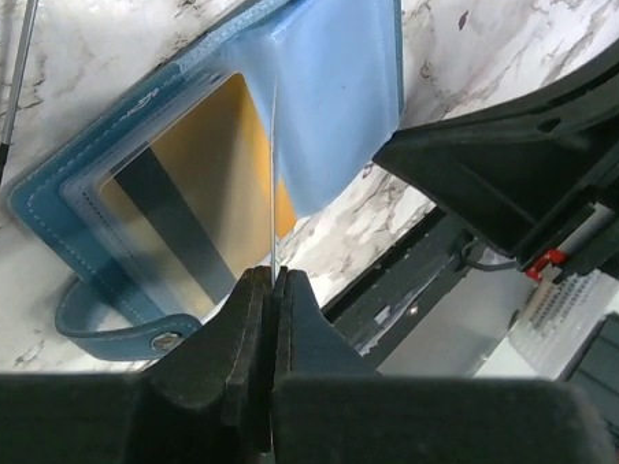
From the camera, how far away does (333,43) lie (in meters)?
0.182

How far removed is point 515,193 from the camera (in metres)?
0.241

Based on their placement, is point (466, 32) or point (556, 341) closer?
point (466, 32)

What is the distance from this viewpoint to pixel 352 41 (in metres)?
0.190

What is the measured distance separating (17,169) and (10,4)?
40 mm

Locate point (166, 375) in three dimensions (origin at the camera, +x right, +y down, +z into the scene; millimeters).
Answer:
(-20, 20, 76)

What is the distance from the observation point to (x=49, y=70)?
125 mm

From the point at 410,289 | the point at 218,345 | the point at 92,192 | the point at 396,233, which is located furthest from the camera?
the point at 410,289

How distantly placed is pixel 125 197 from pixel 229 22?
0.059 metres

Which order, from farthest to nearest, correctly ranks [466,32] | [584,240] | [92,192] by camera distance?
[466,32] > [584,240] > [92,192]

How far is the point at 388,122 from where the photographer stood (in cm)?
24.2

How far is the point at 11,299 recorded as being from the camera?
0.150 m

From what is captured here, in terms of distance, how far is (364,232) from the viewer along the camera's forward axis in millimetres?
310

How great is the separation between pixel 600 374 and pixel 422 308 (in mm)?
2494

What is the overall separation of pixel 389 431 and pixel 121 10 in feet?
0.427

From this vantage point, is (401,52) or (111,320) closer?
(111,320)

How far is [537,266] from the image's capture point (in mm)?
240

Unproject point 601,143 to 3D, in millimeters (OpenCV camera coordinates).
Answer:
(115, -35, 210)

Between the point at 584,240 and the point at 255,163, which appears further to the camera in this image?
the point at 584,240

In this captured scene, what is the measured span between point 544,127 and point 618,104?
3.0 cm

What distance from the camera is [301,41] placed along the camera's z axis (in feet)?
0.554

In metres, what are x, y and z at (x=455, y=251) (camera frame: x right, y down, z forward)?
(0.127, 0.016, 0.471)

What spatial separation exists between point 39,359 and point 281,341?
0.115 meters
